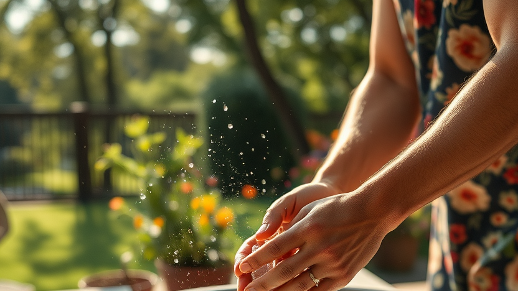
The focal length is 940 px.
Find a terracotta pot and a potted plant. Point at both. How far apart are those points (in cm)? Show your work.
Terracotta pot: pixel (119, 279), depth ≈ 281.0 cm
Potted plant: pixel (175, 207), depth ≈ 262.3 cm
Offset across the image ≈ 28.9 cm
Depth offset = 281.0 − 262.3 = 18.7 cm
Straight-line distance = √(offset across the image² + depth offset²) = √(28.9² + 18.7²) = 34.4 cm
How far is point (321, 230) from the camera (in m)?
0.990
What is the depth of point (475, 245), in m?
1.406
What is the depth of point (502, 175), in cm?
136.1
